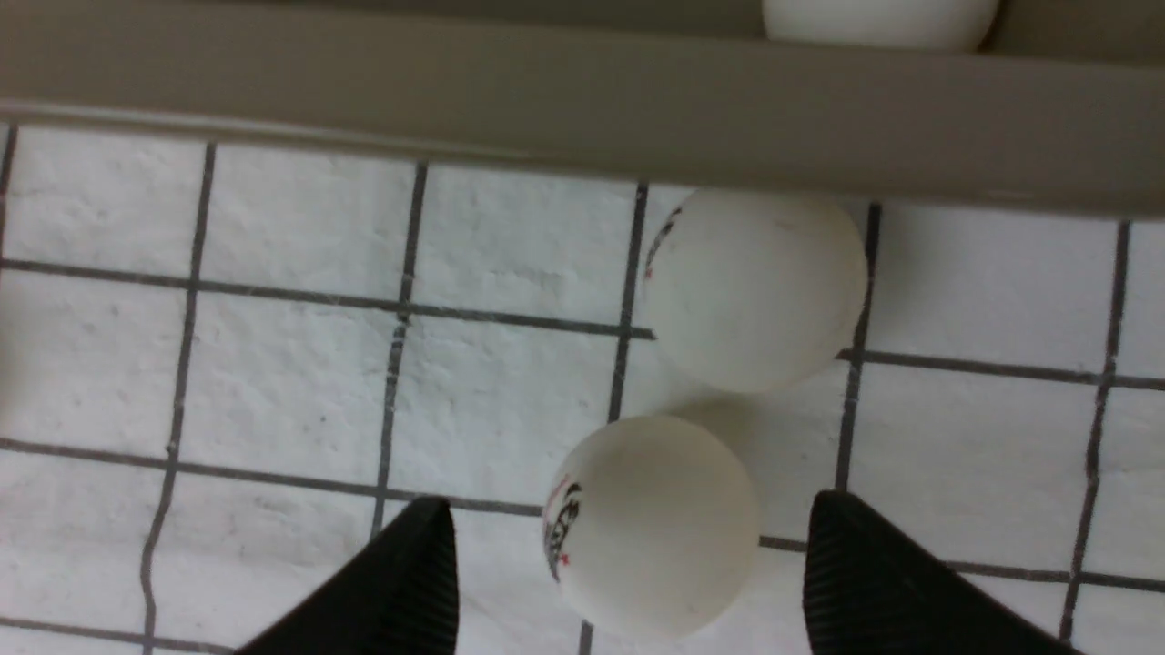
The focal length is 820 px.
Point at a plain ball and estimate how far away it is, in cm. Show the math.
Location: (754, 278)
Edge pixels: (644, 283), (863, 302)
Apparent span = √((863 − 644)² + (302 − 283)²) = 220 px
True span ≈ 3.8 cm
Distance from the camera = focal length × true span / apparent span = 820 × 3.8 / 220 = 14.2 cm
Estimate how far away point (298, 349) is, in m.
0.181
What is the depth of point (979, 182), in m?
0.082
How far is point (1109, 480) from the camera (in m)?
0.166
